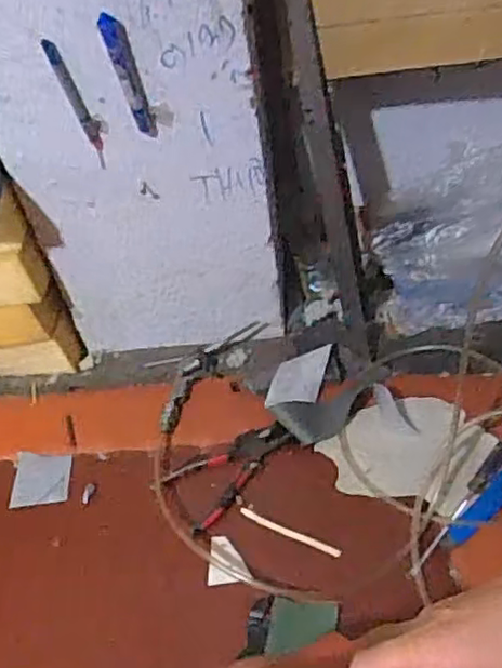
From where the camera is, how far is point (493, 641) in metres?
0.333

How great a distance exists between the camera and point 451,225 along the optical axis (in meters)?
1.029

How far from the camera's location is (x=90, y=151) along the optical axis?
2.936 feet

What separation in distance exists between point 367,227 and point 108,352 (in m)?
0.459

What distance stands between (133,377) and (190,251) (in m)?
0.225

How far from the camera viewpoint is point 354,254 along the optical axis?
3.838ft

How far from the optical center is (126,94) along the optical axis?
0.841 metres

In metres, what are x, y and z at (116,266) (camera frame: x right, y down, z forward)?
(-0.184, -0.091, 1.010)

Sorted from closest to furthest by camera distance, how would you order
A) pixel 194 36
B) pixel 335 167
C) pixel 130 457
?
pixel 194 36, pixel 130 457, pixel 335 167

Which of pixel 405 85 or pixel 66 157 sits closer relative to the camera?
pixel 66 157

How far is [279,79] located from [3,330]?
0.509 meters

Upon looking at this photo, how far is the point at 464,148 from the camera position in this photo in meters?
1.066

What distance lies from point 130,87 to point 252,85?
0.137 meters

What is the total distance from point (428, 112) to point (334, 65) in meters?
0.236

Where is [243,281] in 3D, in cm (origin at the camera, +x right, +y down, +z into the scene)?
(-0.9, -7.4, 104.6)

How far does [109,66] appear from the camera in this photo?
82.1 cm

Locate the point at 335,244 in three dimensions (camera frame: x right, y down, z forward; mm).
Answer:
(139, -143, 1161)

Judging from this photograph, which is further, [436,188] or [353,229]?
[353,229]

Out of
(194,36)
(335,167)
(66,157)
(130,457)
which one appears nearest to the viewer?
(194,36)

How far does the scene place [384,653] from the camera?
35.9 cm

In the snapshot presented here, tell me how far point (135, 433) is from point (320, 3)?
60.6 centimetres

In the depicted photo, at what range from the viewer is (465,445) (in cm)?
92.4
